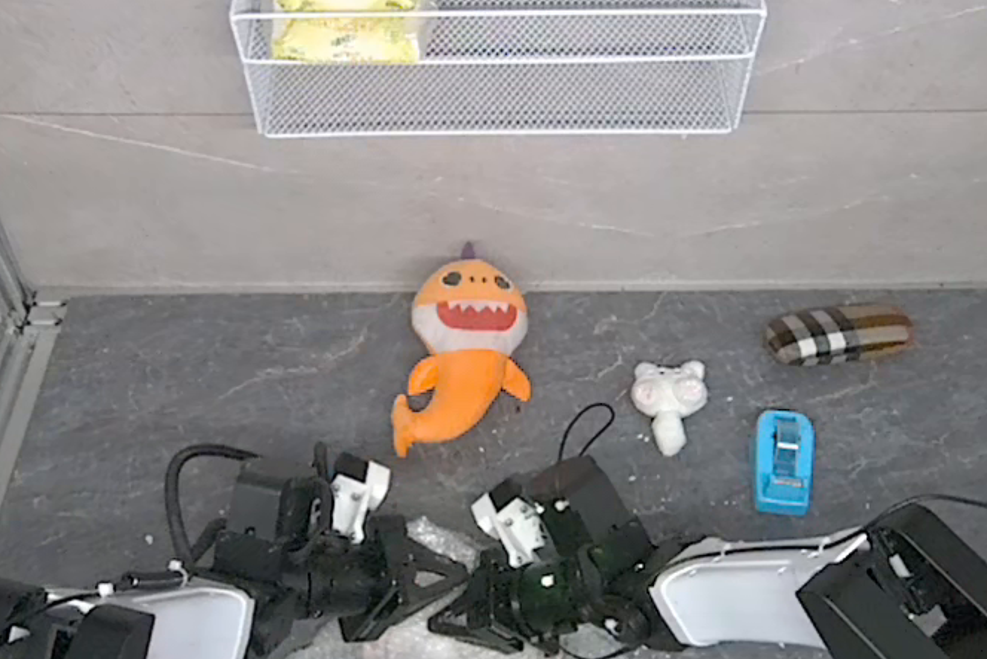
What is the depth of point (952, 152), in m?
1.118
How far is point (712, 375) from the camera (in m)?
1.154
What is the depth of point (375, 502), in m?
0.910
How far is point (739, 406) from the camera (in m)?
1.126
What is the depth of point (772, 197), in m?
1.164
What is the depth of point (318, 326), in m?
1.207
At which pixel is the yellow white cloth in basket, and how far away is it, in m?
(332, 9), 0.888 m
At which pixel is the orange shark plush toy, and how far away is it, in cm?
(468, 311), 110.0 cm
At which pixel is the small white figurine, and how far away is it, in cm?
(669, 396), 109.3 cm
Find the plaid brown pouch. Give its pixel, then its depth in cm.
(836, 333), 114.4 cm
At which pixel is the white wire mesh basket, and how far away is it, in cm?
(336, 39), 88.2 cm
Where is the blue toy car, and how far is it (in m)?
(788, 455), 1.045 m
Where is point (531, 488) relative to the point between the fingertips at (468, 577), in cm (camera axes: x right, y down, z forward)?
4.9, -8.2, -6.8
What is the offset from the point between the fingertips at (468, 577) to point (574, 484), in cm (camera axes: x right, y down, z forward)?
8.0, -8.8, -10.0
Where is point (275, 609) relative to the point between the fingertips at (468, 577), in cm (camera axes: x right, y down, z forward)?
-13.0, -1.0, -17.5
